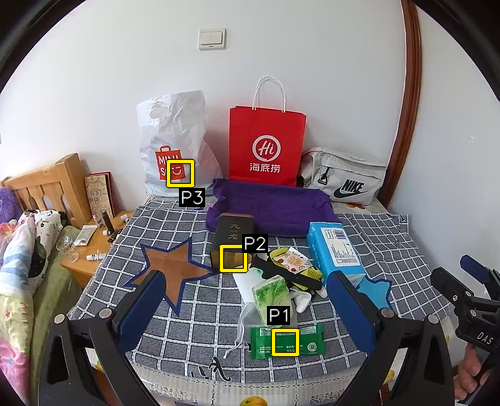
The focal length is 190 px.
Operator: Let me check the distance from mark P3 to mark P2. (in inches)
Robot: It comes to 11.8 inches.
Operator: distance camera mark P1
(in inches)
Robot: Somewhere near 10.2 inches.
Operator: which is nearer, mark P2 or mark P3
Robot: That would be mark P2.
